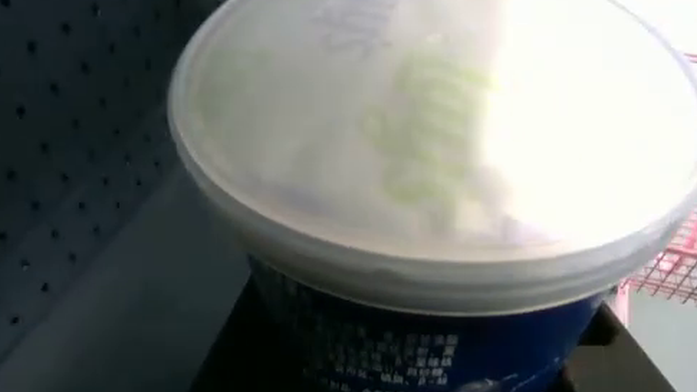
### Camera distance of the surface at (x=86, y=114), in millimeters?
316

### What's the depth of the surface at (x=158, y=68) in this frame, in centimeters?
37.4

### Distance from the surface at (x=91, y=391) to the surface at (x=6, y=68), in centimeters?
18.3

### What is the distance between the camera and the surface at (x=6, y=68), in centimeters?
26.2

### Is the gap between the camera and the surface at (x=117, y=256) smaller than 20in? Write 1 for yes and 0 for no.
1

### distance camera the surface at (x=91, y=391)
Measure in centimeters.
26.6

